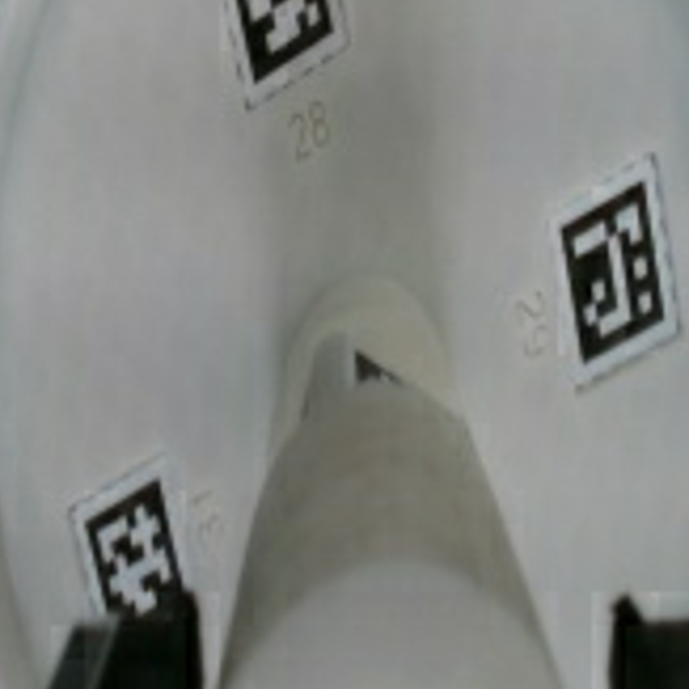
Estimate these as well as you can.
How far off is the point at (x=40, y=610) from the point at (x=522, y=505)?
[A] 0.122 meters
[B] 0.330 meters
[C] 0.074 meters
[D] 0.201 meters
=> A
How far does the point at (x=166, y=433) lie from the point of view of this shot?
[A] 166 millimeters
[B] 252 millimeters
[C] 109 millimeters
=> A
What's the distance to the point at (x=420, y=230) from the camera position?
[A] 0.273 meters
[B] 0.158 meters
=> B
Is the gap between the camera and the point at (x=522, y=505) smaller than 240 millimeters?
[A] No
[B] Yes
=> B
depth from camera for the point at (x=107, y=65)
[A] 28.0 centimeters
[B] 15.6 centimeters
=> B
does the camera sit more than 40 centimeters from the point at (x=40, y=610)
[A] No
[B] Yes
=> A
